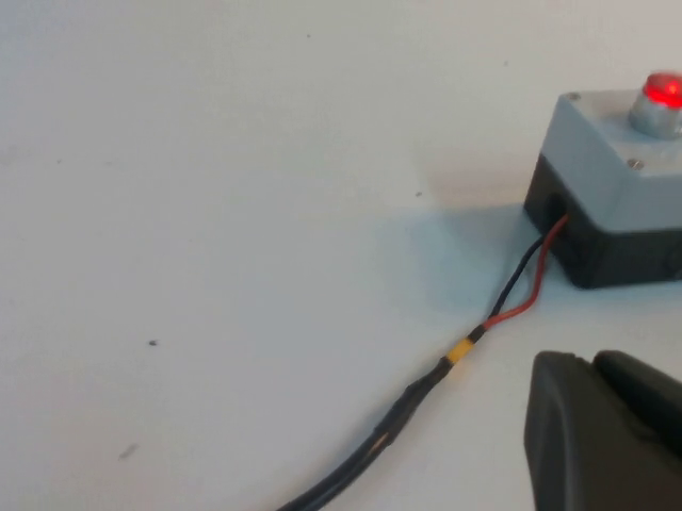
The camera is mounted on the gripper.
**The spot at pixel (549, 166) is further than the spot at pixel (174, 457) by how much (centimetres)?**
approximately 8.8cm

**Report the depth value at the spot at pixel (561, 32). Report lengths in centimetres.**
approximately 56.9cm

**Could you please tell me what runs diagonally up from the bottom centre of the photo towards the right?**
It is a black-sleeved cable that splits into a red wire and a black wire.

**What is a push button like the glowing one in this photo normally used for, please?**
Switching or triggering something

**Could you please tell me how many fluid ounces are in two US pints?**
32 fluid ounces

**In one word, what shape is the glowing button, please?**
Round

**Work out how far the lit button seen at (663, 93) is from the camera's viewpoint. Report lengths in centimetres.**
approximately 28.3cm

